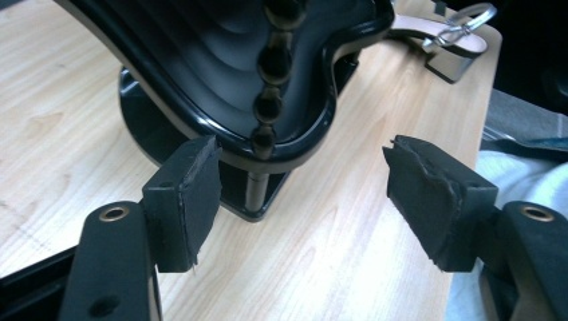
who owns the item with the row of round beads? Can't tell from the photo
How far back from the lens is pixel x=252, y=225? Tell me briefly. In camera coordinates, pixel x=252, y=225 has a depth of 27cm.
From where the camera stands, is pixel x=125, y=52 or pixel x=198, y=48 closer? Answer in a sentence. Of pixel x=125, y=52 and pixel x=198, y=48, nearest the camera position is pixel x=125, y=52.
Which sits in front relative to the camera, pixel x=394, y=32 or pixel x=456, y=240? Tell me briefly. Depth-wise, of pixel x=394, y=32 and pixel x=456, y=240, the nearer is pixel x=456, y=240.
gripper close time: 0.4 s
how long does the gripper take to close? The gripper takes 0.4 s to close.
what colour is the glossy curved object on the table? Black
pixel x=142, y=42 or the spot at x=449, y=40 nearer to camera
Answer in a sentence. Out of pixel x=142, y=42 and the spot at x=449, y=40, closest to the camera is pixel x=142, y=42.
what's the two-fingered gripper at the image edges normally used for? It's normally used to grasp and hold objects.
